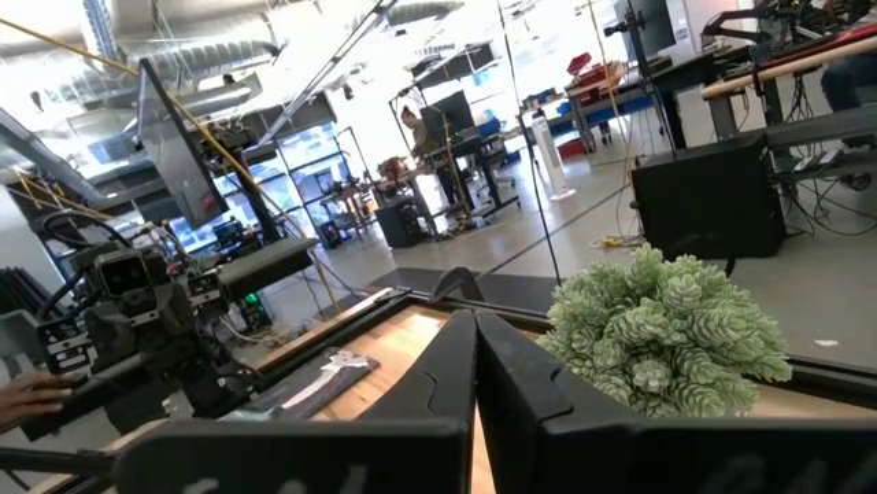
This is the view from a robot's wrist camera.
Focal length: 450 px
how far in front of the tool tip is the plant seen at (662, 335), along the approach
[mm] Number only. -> 133
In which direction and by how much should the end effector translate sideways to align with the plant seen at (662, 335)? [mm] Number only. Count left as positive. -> -125
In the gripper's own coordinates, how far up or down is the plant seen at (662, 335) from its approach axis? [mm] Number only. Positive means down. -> 84
